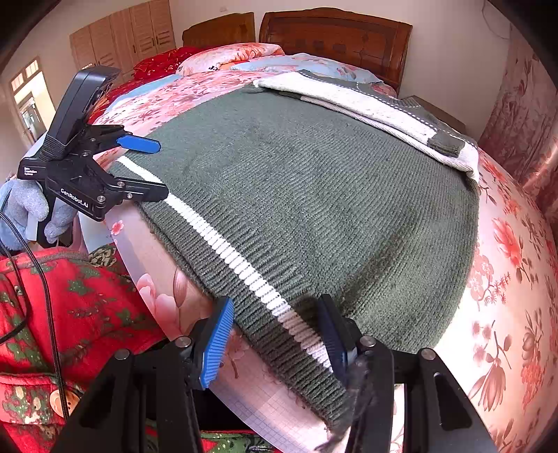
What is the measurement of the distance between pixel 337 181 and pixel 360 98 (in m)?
0.23

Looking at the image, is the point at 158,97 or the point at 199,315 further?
the point at 158,97

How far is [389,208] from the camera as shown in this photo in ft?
0.53

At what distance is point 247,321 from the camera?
124 mm

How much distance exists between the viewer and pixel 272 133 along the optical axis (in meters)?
0.23

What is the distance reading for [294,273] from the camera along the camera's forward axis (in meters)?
0.14

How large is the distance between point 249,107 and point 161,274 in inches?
11.04

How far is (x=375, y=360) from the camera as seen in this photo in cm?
6.4

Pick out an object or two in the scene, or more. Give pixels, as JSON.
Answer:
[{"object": "red patterned cloth", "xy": [69, 306]}, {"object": "wooden headboard", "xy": [335, 35]}, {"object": "wardrobe", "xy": [122, 35]}]

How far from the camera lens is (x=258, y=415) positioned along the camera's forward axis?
0.10m

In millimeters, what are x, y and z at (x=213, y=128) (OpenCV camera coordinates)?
(-82, -154, 251)

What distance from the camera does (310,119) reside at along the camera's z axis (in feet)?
0.84

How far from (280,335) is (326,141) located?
0.20m

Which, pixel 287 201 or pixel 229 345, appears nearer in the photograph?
pixel 229 345

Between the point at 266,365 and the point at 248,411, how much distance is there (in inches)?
1.27

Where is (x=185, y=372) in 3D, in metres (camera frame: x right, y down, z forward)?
(-0.032, 0.047, 0.063)

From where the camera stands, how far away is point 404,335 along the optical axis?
0.11 m

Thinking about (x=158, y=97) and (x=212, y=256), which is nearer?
(x=212, y=256)
